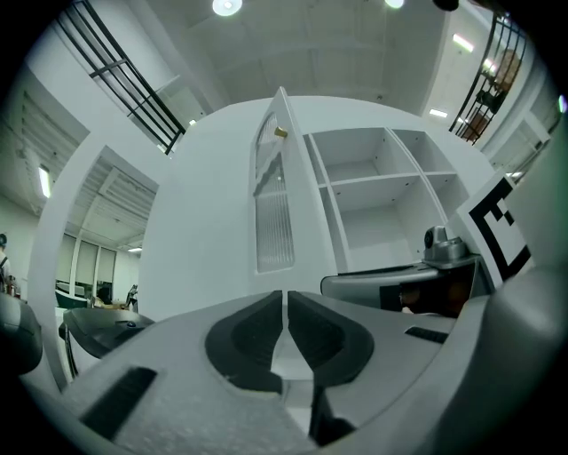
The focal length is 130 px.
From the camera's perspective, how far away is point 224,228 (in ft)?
2.436

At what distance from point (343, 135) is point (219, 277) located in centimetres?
96.2

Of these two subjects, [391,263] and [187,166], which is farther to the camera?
[187,166]

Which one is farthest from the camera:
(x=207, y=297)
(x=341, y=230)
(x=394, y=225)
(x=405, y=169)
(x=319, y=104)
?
(x=319, y=104)

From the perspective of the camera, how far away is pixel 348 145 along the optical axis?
60.9cm

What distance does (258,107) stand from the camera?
132.1 centimetres

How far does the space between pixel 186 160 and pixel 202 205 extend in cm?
82.4

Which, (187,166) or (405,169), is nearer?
(405,169)

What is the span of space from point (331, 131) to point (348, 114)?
0.797 m

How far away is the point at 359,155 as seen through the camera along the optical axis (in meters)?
0.673

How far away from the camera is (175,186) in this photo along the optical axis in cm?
105.8

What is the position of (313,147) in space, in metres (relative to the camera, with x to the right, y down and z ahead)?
(0.117, -0.317, 0.496)

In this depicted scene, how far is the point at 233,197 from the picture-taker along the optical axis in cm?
81.2

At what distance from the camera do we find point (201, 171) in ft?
3.326

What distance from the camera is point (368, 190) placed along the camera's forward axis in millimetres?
470

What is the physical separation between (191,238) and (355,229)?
3.188 ft

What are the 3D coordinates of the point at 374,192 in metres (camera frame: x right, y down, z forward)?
(0.366, -0.137, 0.485)
